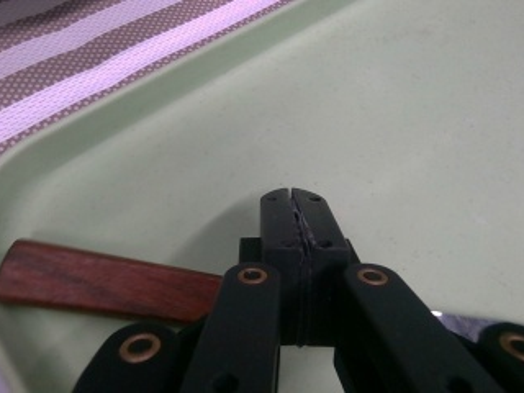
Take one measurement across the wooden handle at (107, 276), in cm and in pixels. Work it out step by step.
True size ~ 1.5 cm
Edges: (103, 313), (110, 256)
Size in the image = sqrt((110 - 103)**2 + (313 - 256)**2) = 57 px
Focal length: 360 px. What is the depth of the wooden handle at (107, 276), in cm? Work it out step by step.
Depth = focal length * true size / size in the image = 360 * 1.5 / 57 = 9.5 cm
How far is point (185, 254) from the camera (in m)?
0.106
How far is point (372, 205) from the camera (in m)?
0.122
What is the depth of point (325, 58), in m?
0.146
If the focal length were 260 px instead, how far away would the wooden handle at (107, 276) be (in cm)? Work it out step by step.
Depth = focal length * true size / size in the image = 260 * 1.5 / 57 = 6.8 cm
